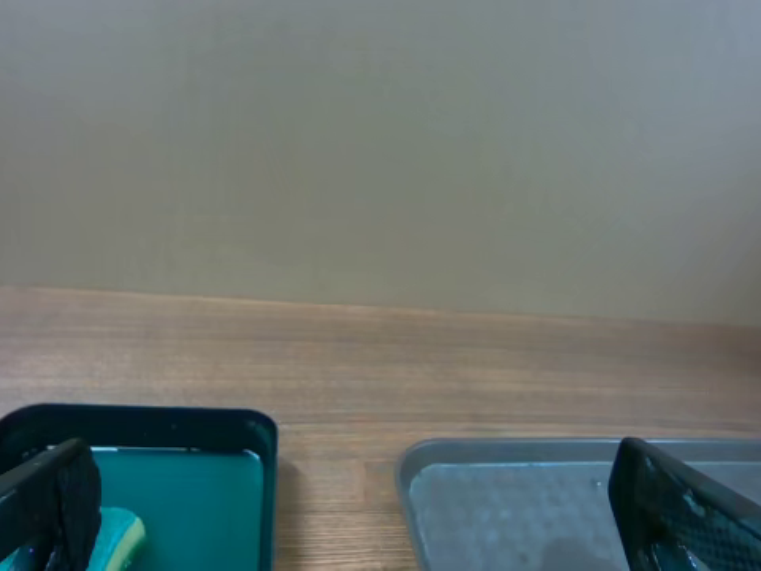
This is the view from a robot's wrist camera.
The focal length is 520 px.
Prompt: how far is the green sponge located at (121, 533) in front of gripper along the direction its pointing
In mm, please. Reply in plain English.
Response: Along the gripper's pointing direction, the green sponge located at (121, 533) lies ahead of the fingertips by 127 mm.

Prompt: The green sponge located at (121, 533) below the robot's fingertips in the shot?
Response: Yes.

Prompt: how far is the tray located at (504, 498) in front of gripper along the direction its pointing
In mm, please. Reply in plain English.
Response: Along the gripper's pointing direction, the tray located at (504, 498) lies ahead of the fingertips by 205 mm.

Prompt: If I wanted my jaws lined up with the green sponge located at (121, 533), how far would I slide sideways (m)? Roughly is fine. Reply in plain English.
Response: To line the gripper up with the green sponge located at (121, 533), it needs to move 0.13 m to the left.

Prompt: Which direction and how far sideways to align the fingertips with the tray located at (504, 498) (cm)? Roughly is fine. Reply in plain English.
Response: Lining my fingers up with the tray located at (504, 498) takes a sideways move of 11 cm to the right.

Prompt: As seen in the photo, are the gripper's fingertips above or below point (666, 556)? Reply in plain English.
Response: In the photo, the gripper's fingertips are above point (666, 556).

